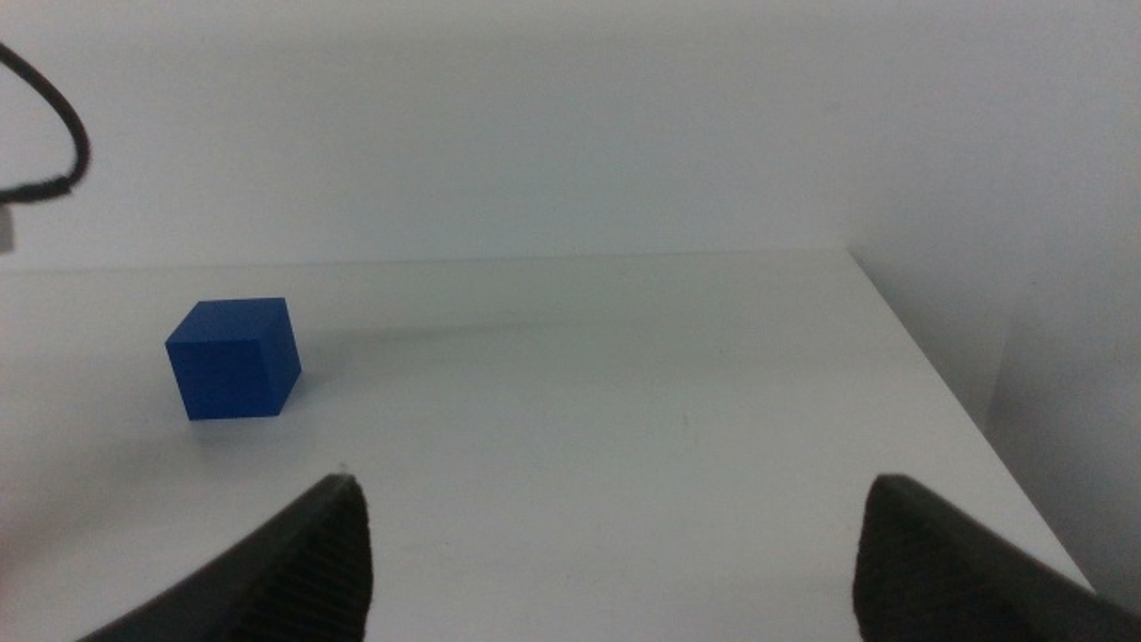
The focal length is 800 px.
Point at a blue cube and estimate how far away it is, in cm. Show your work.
Pixel: (232, 348)
Edges: (172, 362), (297, 355)
Size in pixels = sqrt((297 - 172)**2 + (362 - 355)**2) = 125 px
True size ~ 6.7 cm
Depth = focal length * true size / size in pixels = 800 * 6.7 / 125 = 42.9 cm
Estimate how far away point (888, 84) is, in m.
0.58
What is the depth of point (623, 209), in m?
0.63
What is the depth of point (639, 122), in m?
0.59
